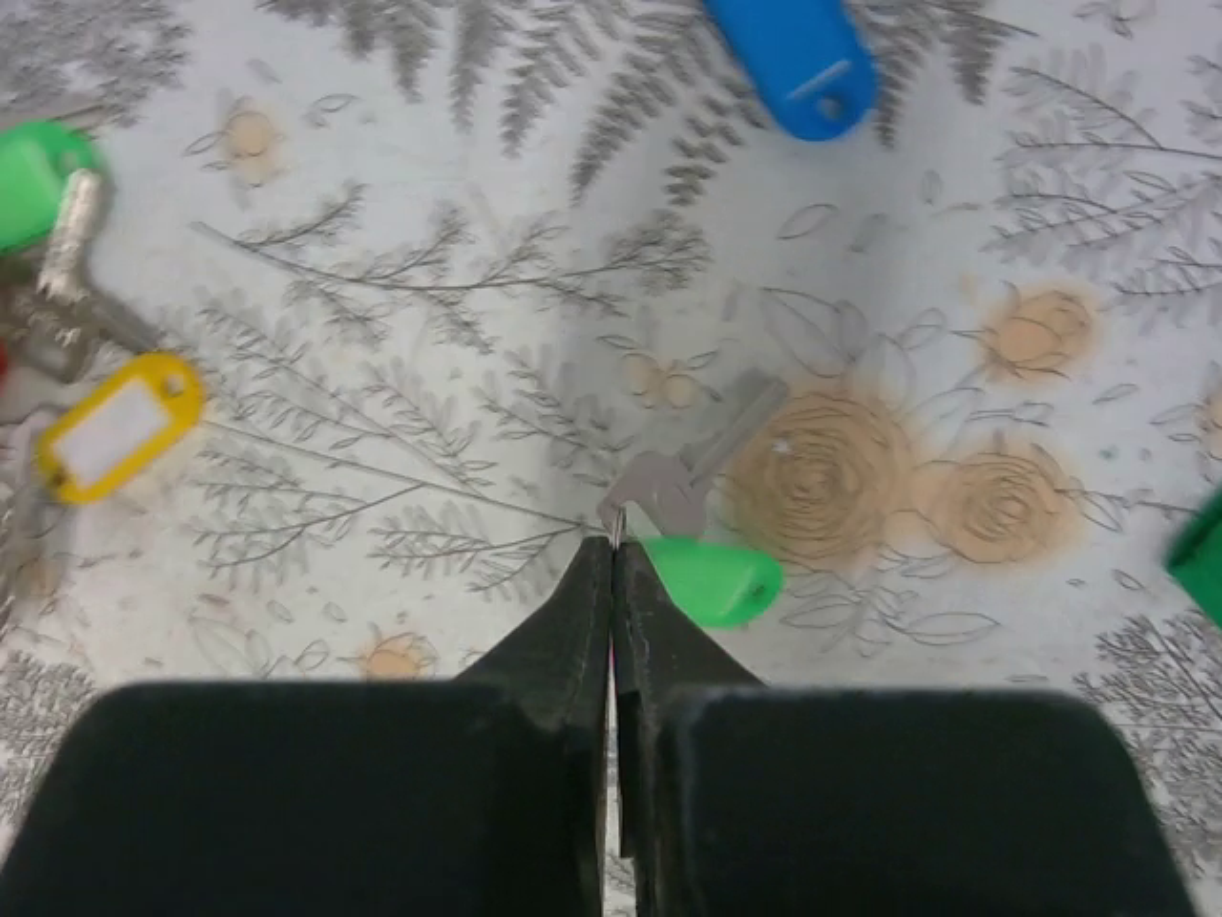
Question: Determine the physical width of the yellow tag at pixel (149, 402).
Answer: 2.1 cm

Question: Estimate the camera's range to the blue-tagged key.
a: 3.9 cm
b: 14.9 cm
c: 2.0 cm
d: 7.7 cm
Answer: b

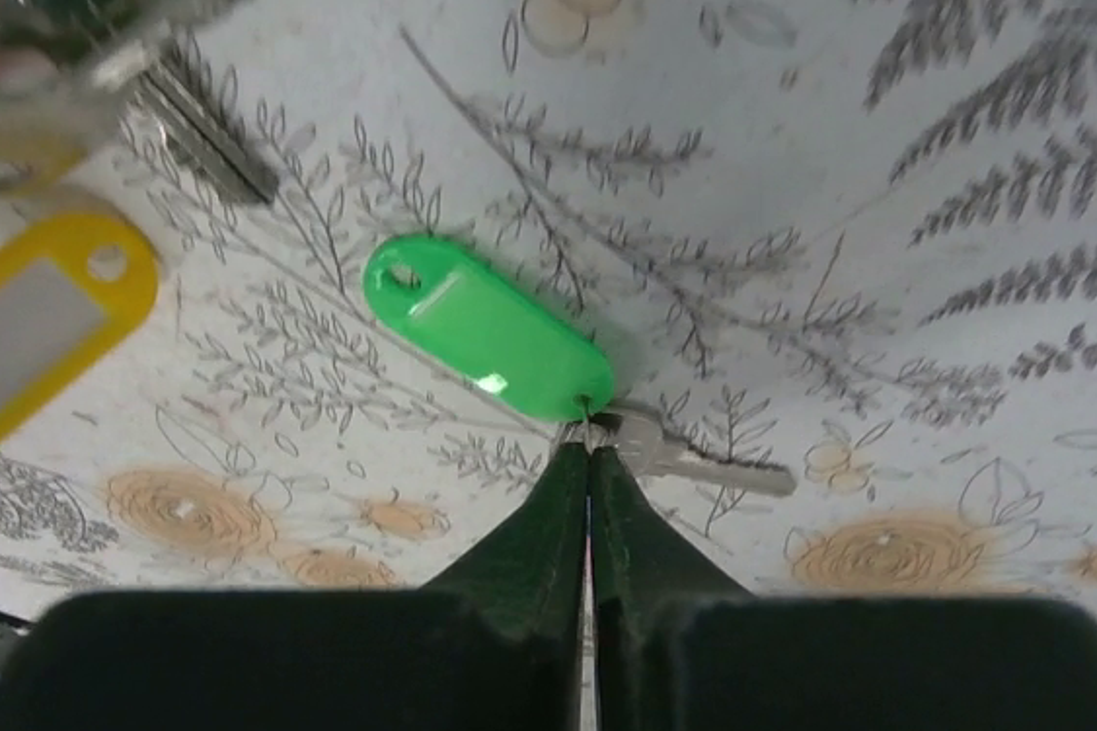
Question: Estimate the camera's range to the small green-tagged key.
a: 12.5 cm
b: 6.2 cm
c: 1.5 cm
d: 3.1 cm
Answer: a

